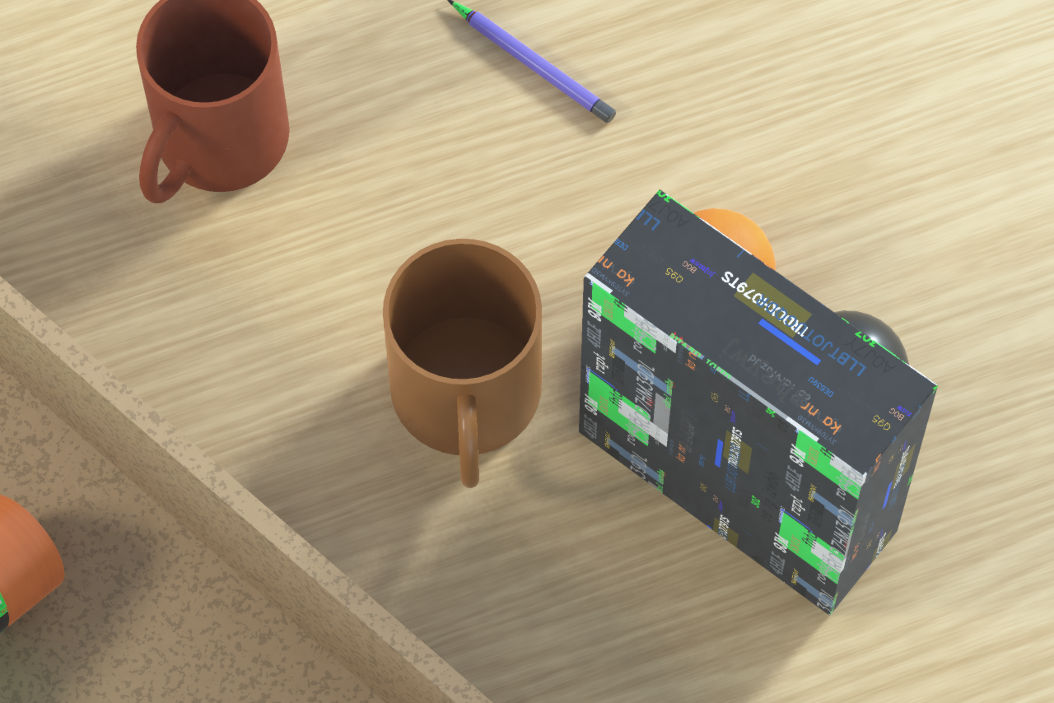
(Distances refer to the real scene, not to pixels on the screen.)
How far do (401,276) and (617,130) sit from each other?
0.205m

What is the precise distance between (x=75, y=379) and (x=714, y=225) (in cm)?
35.7

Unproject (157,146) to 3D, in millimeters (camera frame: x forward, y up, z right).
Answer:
(1882, 111, -199)

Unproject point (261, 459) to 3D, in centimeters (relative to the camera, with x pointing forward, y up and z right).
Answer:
(190.5, -5.9, -14.5)

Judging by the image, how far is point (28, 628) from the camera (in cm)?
186.5

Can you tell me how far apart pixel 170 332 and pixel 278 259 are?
0.074 m

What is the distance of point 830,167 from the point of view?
6.476ft

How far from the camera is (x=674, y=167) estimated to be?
6.477ft

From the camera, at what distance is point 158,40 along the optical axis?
6.306ft

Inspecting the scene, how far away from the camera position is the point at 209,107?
6.143ft

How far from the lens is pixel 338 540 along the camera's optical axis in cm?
188.7

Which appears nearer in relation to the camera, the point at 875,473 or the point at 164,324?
the point at 875,473

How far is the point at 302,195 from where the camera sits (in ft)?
6.456

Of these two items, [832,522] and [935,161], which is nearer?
[832,522]

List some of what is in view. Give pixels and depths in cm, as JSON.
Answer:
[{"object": "box", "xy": [748, 401], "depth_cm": 170.1}, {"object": "mug", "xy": [206, 71], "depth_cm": 198.8}]

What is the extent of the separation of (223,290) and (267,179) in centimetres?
7.2

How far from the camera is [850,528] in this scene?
1.744 m
